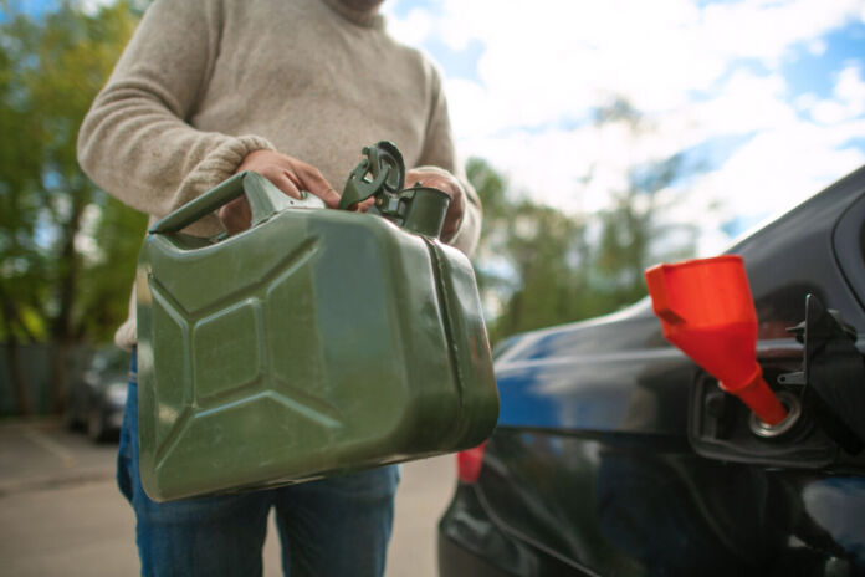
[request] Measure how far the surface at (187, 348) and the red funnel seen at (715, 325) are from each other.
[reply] 21.9 inches
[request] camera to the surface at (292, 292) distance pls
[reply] 27.2 inches
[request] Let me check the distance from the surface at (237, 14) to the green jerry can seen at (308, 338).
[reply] 20.9 inches
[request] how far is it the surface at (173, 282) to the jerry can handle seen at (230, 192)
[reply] 4.3 inches
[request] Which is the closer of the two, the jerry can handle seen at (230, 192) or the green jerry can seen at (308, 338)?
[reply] the green jerry can
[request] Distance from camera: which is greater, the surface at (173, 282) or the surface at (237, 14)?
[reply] the surface at (237, 14)
